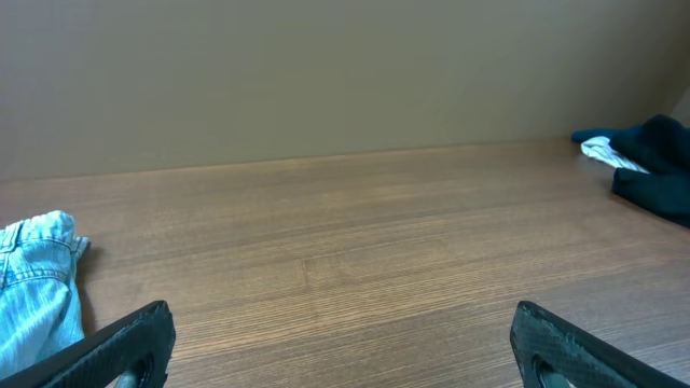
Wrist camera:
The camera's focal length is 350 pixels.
Query: If I wanted my jaws lined up with the jeans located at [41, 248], how far would I slide sideways?
Result: Left by 0.274 metres.
Query: By how much should the gripper move forward to bring its tips level with the jeans?
Result: About 0.187 metres.
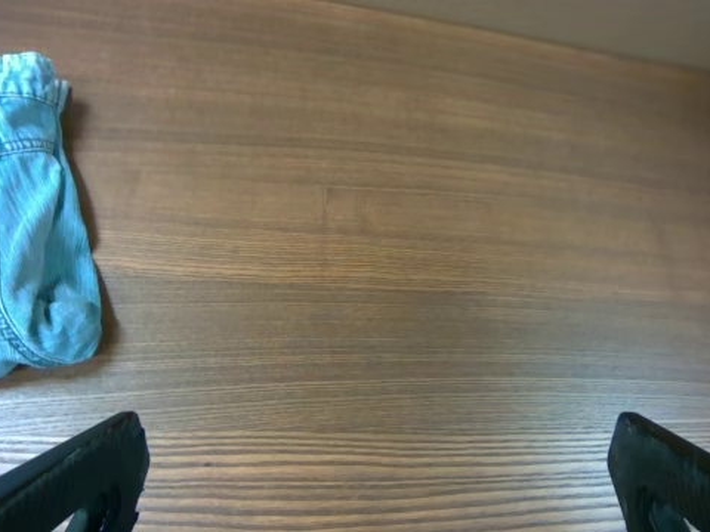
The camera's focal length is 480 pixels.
Query: If I wanted my jaws lined up with the jeans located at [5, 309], how far would I slide sideways?
Result: Left by 0.229 metres.
Query: By how much should the gripper move forward to bring its tips level with the jeans?
Result: About 0.176 metres.
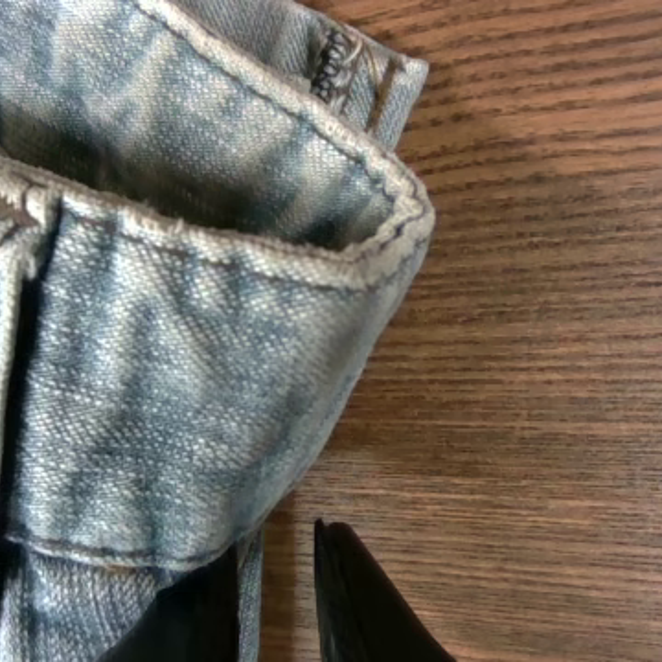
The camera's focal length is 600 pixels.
Query: If I wanted my jaws lined up with the jeans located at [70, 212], how far would I slide sideways?
Result: Left by 0.026 metres.
